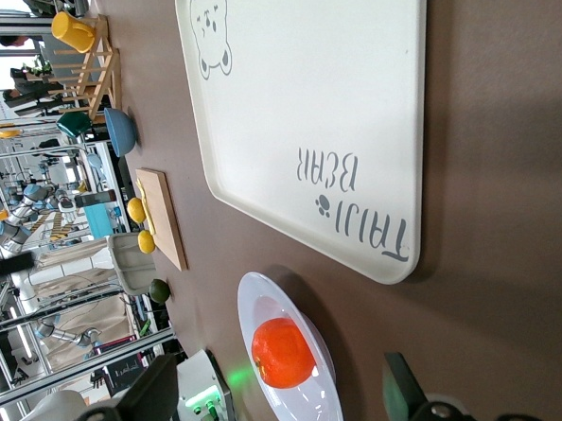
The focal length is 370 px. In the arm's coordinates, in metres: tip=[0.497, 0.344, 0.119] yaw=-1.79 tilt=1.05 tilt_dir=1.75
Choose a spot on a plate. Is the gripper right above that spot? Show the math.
Plate: pixel (323, 414)
Spot straight below the gripper: (451, 277)
Gap right in the image ≈ -0.102 m
Gap up in the image ≈ -0.228 m
Image right, in the arm's axes = (cos(yaw), sin(yaw)) = (cos(-1.79), sin(-1.79)) = (-0.217, -0.976)
Image up, in the arm's axes = (-sin(yaw), cos(yaw)) = (0.976, -0.217)
Move = gap right · image right + gap up · image up = -0.102 · (-0.217, -0.976) + (-0.228) · (0.976, -0.217) = (-0.200, 0.149) m
Target = tip + move = (0.497, 0.344) + (-0.200, 0.149) = (0.297, 0.493) m
Distance to move = √((-0.200)² + 0.149²) = 0.249 m
Lined up (within 0.02 m)? 0.249 ≥ 0.02, so no
